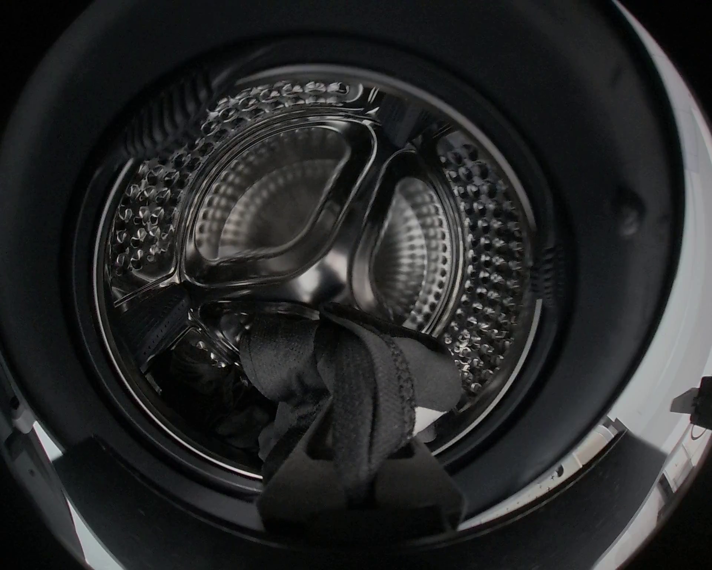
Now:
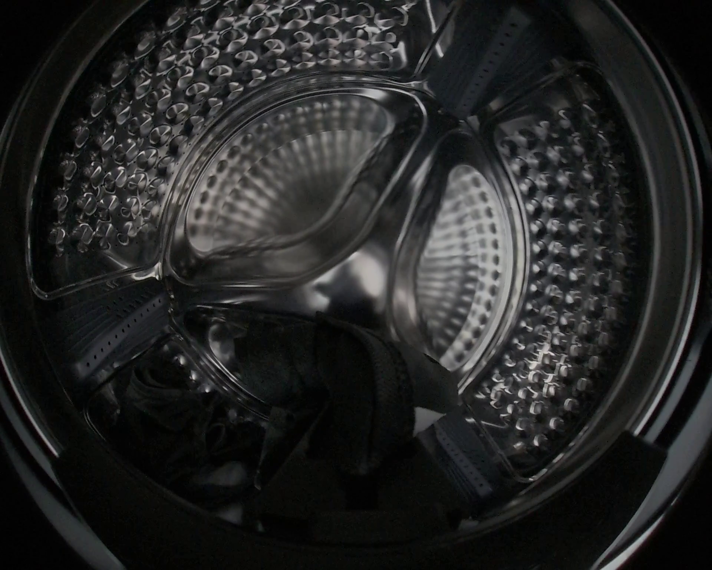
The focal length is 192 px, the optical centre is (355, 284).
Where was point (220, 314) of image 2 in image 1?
[228, 306]
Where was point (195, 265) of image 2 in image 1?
[207, 272]
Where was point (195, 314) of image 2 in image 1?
[209, 308]
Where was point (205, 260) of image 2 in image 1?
[214, 267]
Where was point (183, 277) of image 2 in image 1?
[197, 281]
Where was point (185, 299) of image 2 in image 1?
[199, 297]
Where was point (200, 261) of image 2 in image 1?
[211, 268]
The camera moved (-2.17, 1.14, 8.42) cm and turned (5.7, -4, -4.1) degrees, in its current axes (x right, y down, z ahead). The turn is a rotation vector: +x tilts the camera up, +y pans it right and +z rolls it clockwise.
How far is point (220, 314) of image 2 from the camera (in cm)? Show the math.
Same point in image 1: (228, 306)
Lens distortion: too large to triangulate
Depth by eye ~ 21.6 cm
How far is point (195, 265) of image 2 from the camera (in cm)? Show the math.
Same point in image 1: (207, 272)
Lens distortion: too large to triangulate
Depth by eye ~ 19.9 cm
